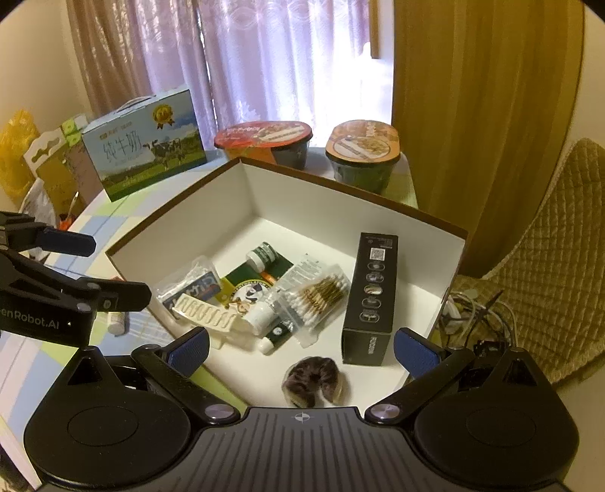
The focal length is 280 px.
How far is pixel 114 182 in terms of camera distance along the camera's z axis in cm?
56.3

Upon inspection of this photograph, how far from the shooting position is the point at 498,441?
39 millimetres

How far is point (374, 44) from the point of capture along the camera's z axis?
69.5 cm

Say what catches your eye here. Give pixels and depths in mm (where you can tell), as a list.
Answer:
- blue milk carton (147, 151): 558 mm
- dark scrunchie (314, 378): 260 mm
- quilted chair (548, 242)
- small white bottle (115, 321): 333 mm
- black carton (372, 295): 260 mm

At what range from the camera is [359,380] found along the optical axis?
0.281 m

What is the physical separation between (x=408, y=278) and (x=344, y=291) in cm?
9.1

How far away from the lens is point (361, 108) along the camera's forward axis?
1.233 metres

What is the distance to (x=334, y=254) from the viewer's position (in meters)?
0.406

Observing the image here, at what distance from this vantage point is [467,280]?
0.733 m

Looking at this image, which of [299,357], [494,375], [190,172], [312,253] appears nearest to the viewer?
[494,375]

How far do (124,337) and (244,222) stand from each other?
10.56 inches

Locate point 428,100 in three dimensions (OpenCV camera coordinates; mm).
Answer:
(284, -357, 505)

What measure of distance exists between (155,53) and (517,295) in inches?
76.13

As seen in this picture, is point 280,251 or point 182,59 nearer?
point 280,251

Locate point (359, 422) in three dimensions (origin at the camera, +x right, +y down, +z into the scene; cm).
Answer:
(1.3, 3.5, 5.3)

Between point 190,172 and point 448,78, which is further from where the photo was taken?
point 190,172

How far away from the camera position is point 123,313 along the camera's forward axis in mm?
358

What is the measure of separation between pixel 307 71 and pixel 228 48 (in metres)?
0.428
